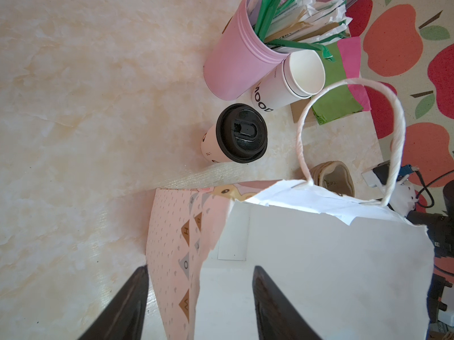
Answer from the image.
Tearing strips off a print of this image starting at its top, which of the black lid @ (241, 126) or the cup is torn away first?
[a] the black lid
[b] the cup
b
For someone being photographed and looking back at this camera, is the cup on their left or right?
[a] right
[b] left
b
Pushed sideways the short way to the frame's border, which border does the cup hit, left or right?
[a] right
[b] left
a
Without any mirroring error, which side of the gripper does the black lid show up on in the camera image, left or right?
[a] right
[b] left
a
To measure how far the black lid is from the gripper, holding the tape's zero end at the gripper, which way would the tape run as seen from the camera, right or left?
[a] right
[b] left
a
